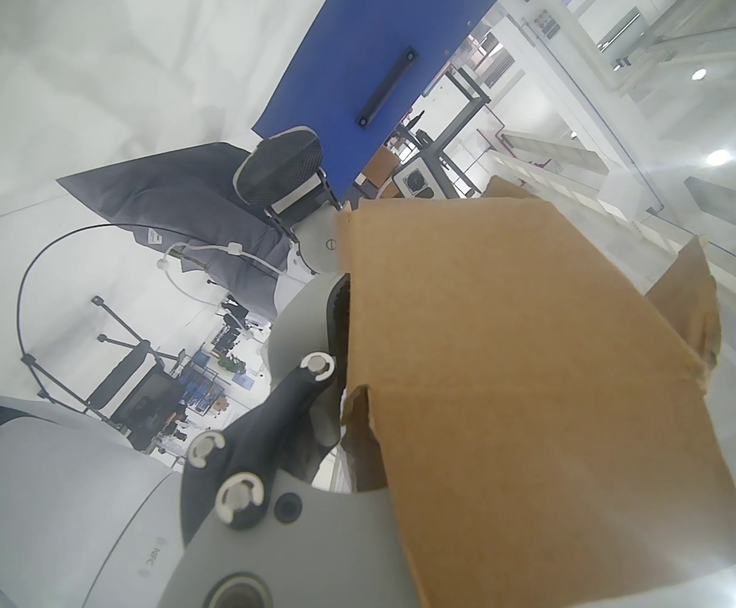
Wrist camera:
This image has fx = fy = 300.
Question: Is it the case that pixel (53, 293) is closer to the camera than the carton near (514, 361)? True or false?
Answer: False

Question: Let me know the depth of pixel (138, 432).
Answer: Pixel (138, 432) sits about 239.1cm away.

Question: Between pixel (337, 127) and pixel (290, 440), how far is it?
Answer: roughly 55.3cm

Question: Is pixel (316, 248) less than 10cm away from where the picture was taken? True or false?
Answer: False

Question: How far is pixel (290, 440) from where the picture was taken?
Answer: 7.3cm, roughly.

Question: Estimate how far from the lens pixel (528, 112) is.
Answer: I'd say 597.2cm.

